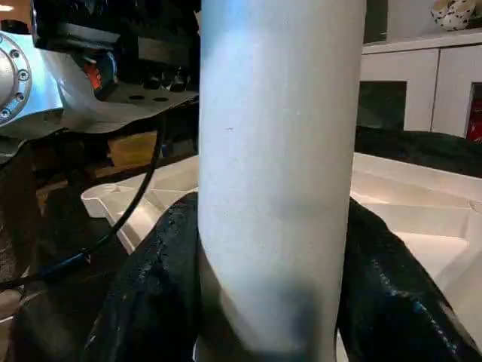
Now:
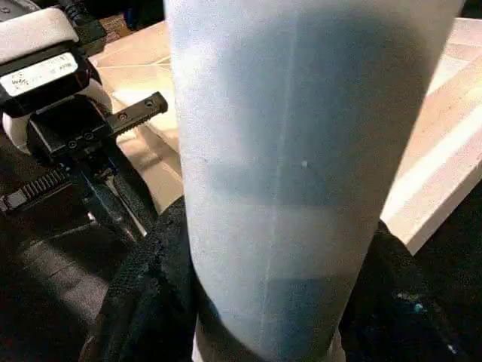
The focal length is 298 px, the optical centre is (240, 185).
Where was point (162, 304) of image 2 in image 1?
on the gripper
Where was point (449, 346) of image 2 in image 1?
on the gripper
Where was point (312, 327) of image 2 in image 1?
on the gripper
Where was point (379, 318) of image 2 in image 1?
on the gripper
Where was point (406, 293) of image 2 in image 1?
on the gripper
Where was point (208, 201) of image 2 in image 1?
moved
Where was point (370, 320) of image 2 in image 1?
on the gripper
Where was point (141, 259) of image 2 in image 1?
on the gripper
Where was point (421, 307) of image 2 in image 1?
on the gripper
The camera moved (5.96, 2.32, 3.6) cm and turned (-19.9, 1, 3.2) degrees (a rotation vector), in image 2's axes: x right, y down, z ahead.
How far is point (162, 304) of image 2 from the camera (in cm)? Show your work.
In image 1: it moves with the camera, so can't triangulate
Depth ≈ 6.3 cm
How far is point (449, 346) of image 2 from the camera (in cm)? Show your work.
In image 1: it moves with the camera, so can't triangulate
Depth ≈ 5.4 cm
